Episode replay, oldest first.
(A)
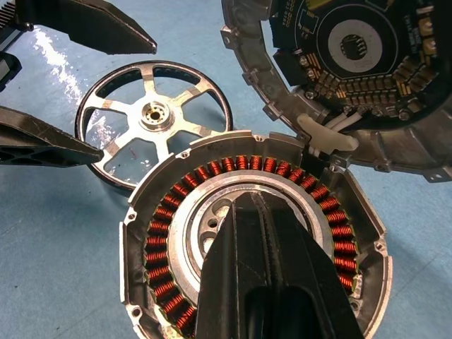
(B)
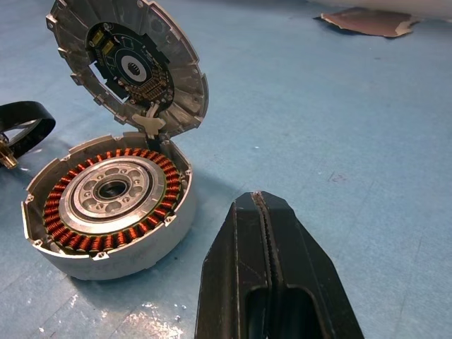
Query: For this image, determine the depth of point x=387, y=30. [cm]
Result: Its depth is about 38.5 centimeters.
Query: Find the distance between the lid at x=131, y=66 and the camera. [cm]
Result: The lid at x=131, y=66 sits about 15.6 centimeters away.
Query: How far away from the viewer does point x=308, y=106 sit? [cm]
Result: That's 26.7 centimeters.
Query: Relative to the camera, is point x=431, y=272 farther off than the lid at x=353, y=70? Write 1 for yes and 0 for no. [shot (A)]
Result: 1
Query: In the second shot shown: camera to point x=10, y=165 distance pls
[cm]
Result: About 22.0 centimeters from the camera.
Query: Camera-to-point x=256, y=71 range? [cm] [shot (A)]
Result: About 11.0 centimeters from the camera.
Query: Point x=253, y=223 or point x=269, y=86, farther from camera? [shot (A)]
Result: Point x=269, y=86 is the farther one.
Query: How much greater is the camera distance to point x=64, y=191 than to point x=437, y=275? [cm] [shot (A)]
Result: 4.2 centimeters.
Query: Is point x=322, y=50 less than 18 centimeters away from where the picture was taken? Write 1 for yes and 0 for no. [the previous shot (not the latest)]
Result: 1
